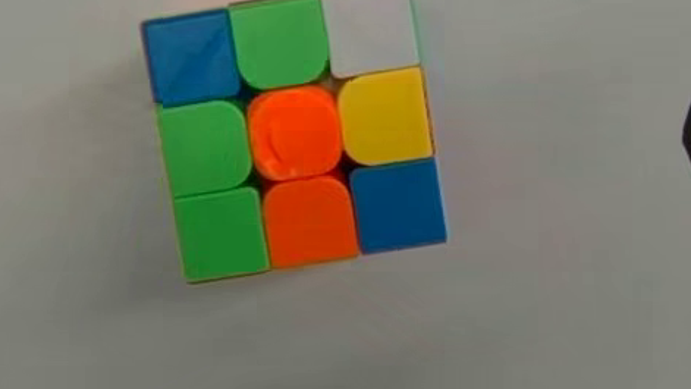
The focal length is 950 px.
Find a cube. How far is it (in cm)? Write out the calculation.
Pixel: (292, 118)
Opposite edges: (161, 152), (429, 107)
Apparent size = sqrt((429 - 161)^2 + (152 - 107)^2) = 272 px
Real size ≈ 5.6 cm
Depth = focal length * real size / apparent size = 950 * 5.6 / 272 = 19.6 cm
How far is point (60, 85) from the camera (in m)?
0.254
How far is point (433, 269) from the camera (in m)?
0.256
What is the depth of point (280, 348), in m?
0.259
